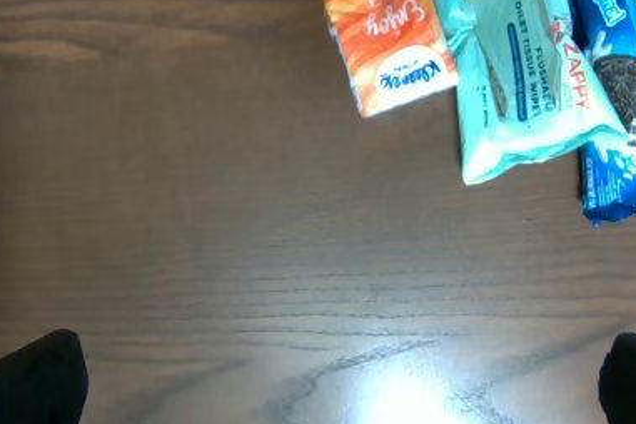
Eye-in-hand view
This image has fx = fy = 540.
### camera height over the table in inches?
Roughly 12.0 inches.

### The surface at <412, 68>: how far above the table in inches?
Roughly 1.3 inches.

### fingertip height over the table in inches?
Roughly 8.3 inches.

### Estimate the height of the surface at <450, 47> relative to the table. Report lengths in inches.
Roughly 1.0 inches.

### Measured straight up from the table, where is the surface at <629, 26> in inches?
Roughly 1.5 inches.

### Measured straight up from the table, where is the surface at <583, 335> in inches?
Roughly 0.0 inches.

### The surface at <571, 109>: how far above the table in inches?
Roughly 1.8 inches.

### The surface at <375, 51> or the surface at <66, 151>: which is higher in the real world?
The surface at <375, 51>.

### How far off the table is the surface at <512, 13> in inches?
Roughly 1.4 inches.

